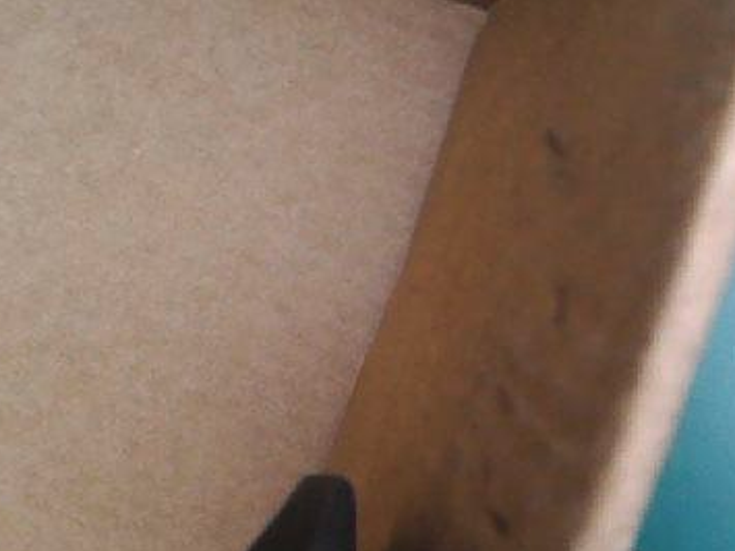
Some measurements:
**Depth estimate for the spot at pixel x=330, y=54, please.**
About 0.172 meters

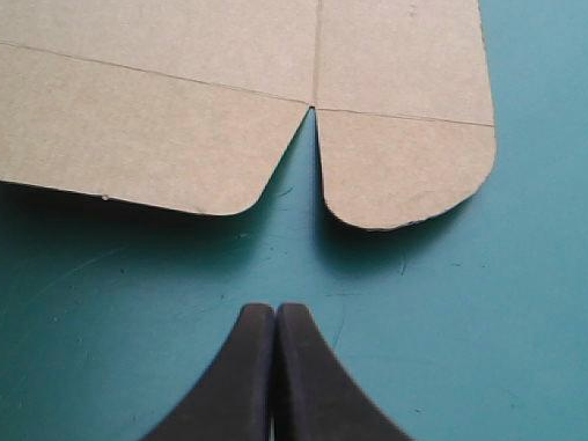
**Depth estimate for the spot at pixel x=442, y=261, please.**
About 0.274 meters

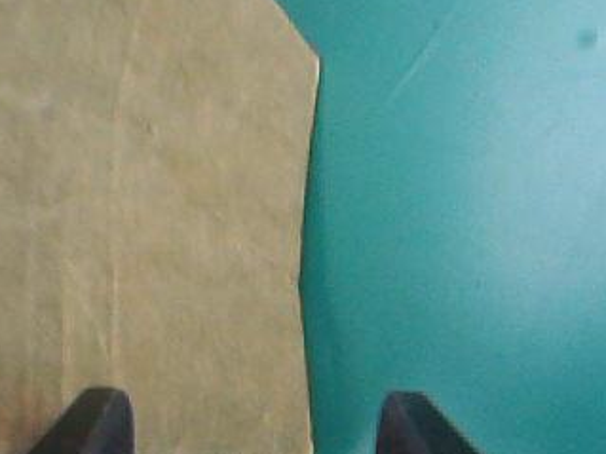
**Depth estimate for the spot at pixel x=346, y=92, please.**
About 0.233 meters

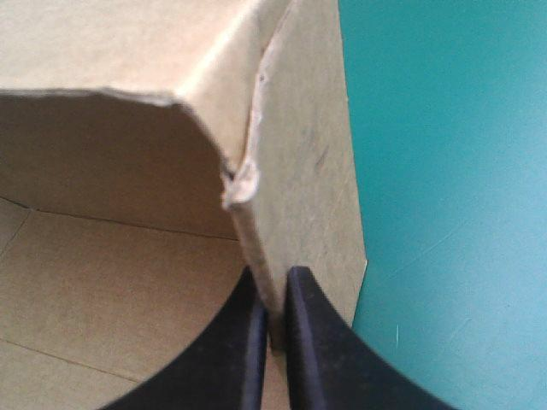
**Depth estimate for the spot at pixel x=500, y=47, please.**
About 0.300 meters

